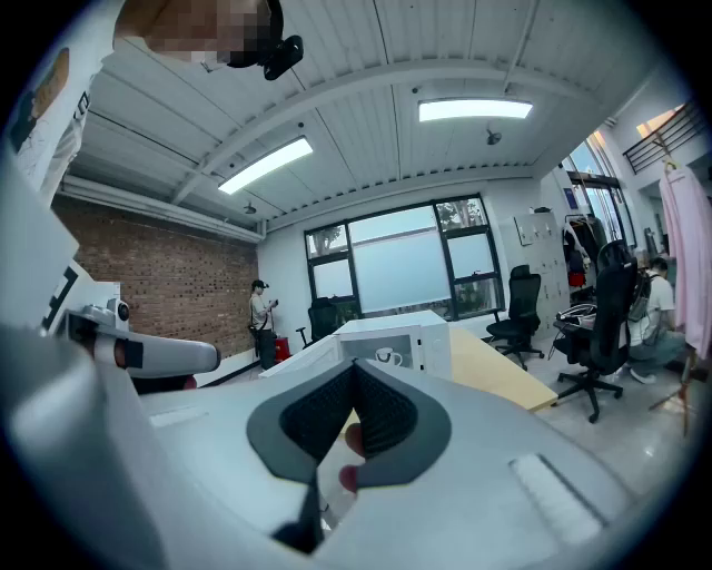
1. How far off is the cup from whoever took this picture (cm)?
About 64 centimeters.
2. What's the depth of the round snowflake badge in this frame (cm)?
Can't see any round snowflake badge.
